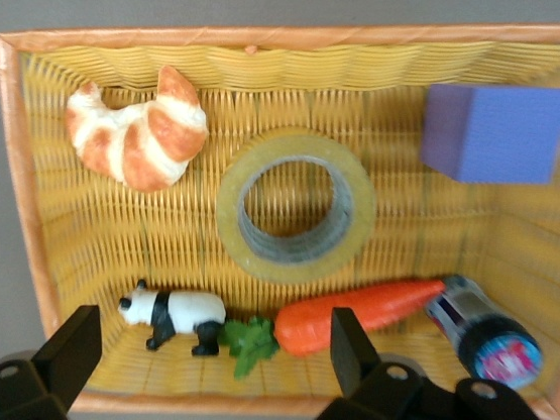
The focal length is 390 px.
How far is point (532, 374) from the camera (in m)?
0.260
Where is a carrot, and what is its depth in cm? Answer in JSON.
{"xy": [303, 323], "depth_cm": 31.9}
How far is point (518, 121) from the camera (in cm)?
24.2
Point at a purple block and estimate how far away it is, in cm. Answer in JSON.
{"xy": [486, 134], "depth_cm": 24.4}
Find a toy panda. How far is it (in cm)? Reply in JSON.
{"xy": [180, 311], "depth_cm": 31.8}
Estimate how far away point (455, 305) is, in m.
0.298
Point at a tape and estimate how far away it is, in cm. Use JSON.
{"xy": [310, 255], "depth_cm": 29.4}
